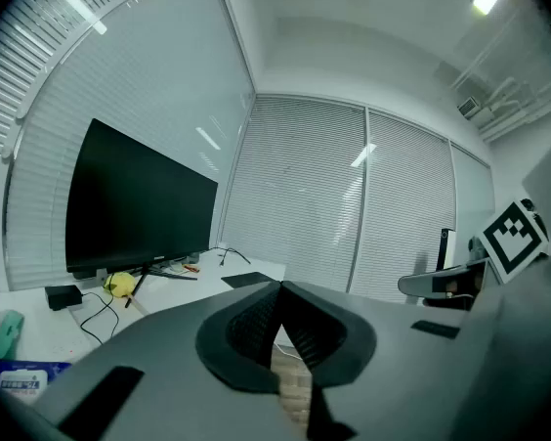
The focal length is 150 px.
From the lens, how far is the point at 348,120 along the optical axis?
1072 millimetres

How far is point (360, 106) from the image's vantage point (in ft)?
3.45

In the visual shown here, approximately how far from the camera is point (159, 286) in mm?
386

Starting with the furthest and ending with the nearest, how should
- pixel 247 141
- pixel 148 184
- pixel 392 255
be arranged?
pixel 247 141
pixel 392 255
pixel 148 184

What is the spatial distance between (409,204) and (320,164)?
85.0 centimetres

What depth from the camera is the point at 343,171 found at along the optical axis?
106.0 centimetres

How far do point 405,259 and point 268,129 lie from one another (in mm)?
1633

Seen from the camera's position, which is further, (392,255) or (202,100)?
(392,255)

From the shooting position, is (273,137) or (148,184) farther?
(273,137)

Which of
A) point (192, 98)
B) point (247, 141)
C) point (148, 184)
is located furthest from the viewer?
point (247, 141)

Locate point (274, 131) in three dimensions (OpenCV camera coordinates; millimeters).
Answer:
(-18, -774, 1153)

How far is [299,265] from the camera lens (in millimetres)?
1067

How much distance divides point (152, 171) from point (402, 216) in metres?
1.55

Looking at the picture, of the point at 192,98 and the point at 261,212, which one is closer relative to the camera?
the point at 192,98

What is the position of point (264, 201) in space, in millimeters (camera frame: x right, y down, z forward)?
(-87, -143, 1127)

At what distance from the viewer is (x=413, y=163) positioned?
3.204 ft

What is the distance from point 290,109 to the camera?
1146 millimetres

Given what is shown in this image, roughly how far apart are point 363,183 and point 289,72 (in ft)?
4.64

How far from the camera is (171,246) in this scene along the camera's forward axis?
0.47 metres

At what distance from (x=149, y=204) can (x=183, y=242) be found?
20.5cm

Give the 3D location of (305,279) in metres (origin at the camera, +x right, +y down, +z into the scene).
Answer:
(0.219, 0.441, 1.056)

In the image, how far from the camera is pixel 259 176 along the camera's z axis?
3.756 ft

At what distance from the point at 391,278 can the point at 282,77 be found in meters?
2.17
